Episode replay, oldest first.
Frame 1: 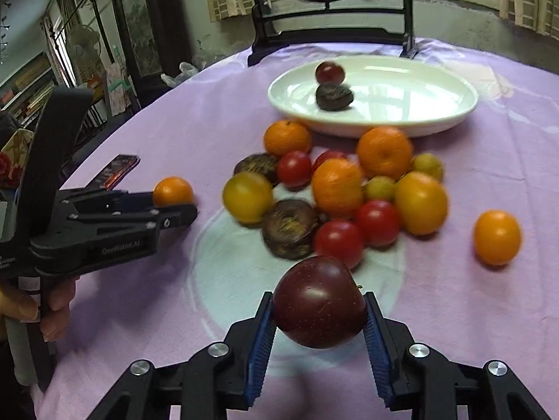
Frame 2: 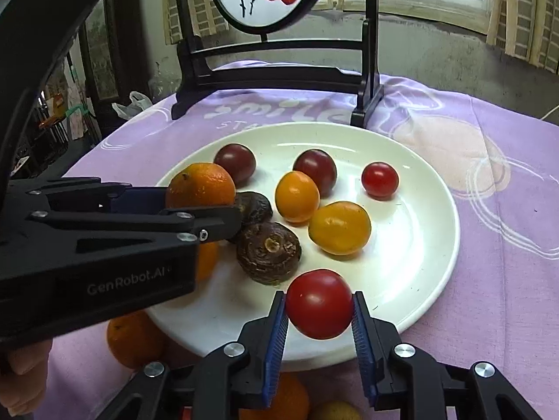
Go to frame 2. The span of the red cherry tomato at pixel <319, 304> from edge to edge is 2.7 cm.
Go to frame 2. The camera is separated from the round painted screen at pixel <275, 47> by 34.1 cm.
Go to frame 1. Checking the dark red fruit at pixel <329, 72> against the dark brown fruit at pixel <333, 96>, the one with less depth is the dark brown fruit.
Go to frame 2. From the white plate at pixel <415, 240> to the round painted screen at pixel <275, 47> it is 35.3 cm.
